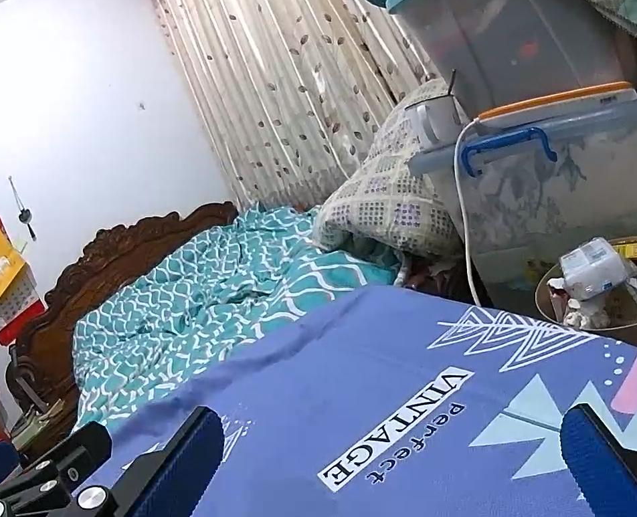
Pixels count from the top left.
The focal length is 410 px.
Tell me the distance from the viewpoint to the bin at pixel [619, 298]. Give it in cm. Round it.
Somewhere near 33cm.
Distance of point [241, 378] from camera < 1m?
yes
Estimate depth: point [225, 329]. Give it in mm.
Roughly 1111mm.
